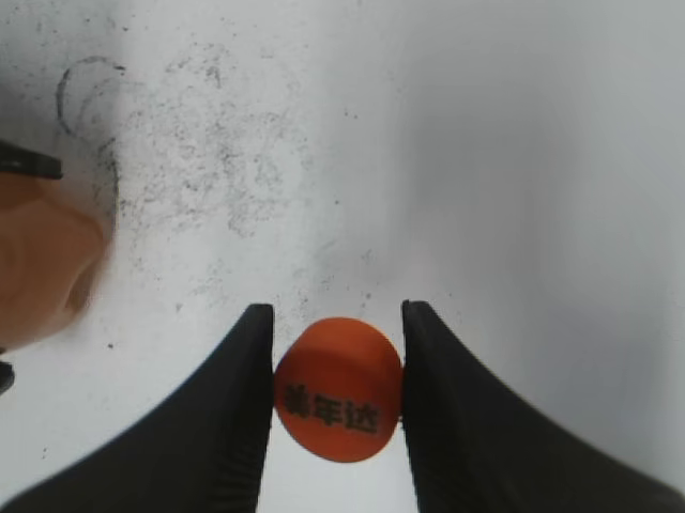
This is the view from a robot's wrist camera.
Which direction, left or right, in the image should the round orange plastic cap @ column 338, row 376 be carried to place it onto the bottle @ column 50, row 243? left
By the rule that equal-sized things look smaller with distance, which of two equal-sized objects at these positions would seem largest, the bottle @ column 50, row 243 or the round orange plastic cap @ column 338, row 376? the round orange plastic cap
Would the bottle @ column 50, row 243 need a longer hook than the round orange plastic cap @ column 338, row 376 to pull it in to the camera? yes
